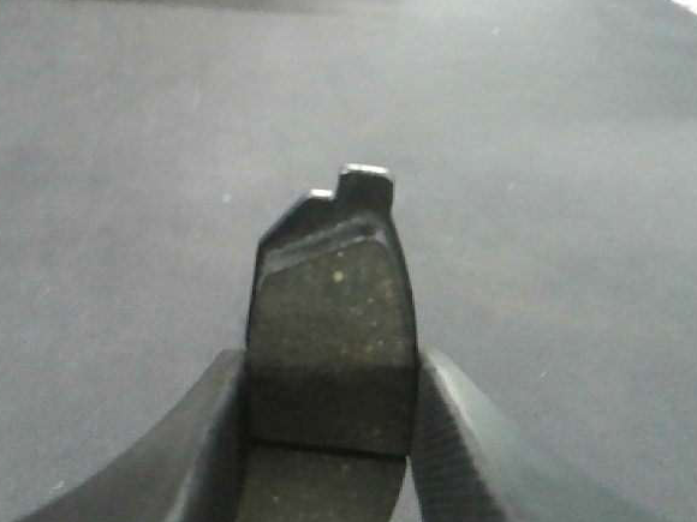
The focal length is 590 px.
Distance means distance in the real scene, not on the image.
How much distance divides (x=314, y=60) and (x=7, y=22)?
0.376m

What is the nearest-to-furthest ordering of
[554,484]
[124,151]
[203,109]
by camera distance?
[554,484] < [124,151] < [203,109]

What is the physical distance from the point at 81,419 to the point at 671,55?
3.169 feet

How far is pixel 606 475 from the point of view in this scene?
0.375 m

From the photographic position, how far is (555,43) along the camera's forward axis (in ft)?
2.959

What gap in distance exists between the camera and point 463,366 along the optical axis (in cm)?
41.8

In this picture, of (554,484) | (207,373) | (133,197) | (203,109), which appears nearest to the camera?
(554,484)

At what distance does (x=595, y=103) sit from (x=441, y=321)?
471 mm

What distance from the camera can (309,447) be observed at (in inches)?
4.69

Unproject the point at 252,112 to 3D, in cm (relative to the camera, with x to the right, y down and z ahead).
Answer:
(-10.4, -16.1, 63.6)

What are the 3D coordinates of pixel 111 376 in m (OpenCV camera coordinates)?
(-0.149, 0.072, 0.374)

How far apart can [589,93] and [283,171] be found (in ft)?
1.512

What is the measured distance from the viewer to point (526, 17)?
0.973 m

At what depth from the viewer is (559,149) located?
0.663 m

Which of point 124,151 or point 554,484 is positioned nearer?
point 554,484

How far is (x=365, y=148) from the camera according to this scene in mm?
611

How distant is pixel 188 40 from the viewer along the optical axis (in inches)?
29.30

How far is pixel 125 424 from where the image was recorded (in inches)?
13.86

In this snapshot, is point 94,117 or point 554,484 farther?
point 94,117

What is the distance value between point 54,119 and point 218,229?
22.9 centimetres

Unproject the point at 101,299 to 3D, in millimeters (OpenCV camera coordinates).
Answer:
(-174, 27, 417)

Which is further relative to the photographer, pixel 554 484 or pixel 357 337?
pixel 357 337

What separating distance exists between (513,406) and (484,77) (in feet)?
1.683
